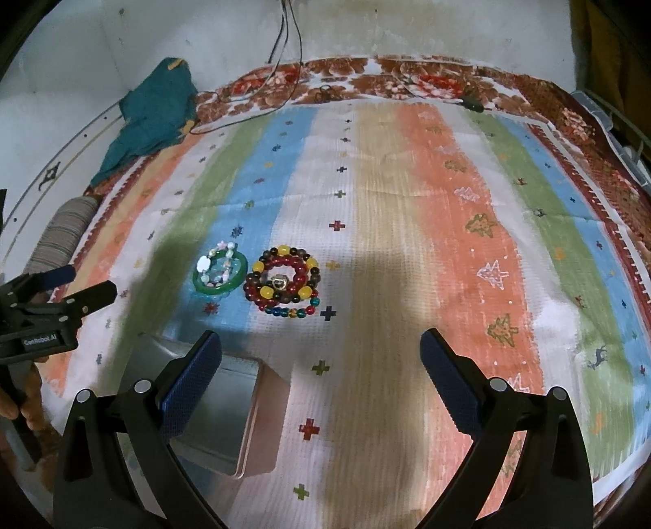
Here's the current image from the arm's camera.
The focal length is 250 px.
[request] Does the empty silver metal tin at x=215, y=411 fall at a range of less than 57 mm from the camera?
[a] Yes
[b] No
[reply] [b]
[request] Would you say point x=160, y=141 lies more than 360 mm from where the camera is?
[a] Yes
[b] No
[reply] [a]
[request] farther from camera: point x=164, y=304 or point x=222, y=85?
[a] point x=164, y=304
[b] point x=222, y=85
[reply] [b]
